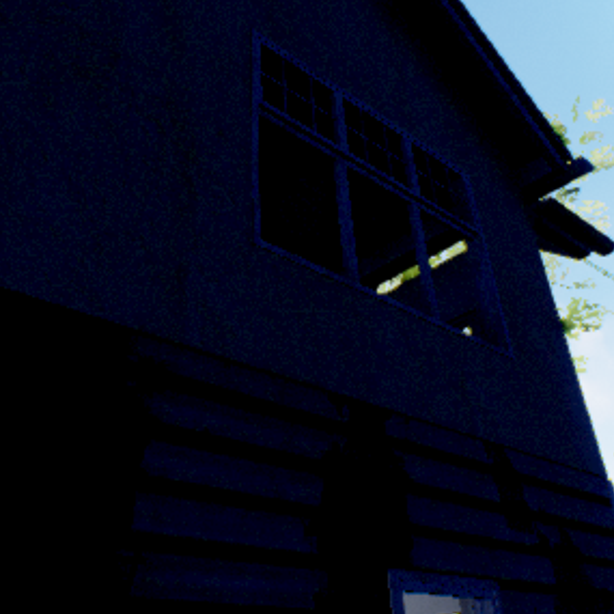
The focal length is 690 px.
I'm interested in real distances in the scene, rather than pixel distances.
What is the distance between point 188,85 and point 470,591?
3.61m

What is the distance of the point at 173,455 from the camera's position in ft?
10.9

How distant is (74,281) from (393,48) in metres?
5.03

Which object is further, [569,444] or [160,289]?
[569,444]

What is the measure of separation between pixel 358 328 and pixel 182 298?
1.43m

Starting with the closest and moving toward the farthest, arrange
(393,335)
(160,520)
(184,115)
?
(160,520)
(184,115)
(393,335)

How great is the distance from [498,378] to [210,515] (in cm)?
315

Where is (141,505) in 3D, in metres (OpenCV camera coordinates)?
(-0.72, 0.82, 3.13)

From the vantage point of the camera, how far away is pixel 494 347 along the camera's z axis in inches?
232

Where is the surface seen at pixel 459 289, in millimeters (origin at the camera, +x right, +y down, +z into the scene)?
(2065, -294, 9417)

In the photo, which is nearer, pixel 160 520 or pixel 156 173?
pixel 160 520

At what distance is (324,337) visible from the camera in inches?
174

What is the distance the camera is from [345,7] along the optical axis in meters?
6.64

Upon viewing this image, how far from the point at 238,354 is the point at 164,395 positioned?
56 centimetres

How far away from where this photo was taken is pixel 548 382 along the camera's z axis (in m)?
6.36

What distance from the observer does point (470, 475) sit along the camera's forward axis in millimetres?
4950

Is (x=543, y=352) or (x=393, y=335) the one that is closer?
(x=393, y=335)

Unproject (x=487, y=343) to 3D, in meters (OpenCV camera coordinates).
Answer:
(1.49, 0.26, 5.84)

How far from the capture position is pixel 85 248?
133 inches

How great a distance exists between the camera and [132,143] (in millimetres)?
3868

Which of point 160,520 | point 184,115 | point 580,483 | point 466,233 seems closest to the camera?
point 160,520

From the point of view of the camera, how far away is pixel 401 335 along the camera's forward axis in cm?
503

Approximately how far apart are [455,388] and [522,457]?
81cm
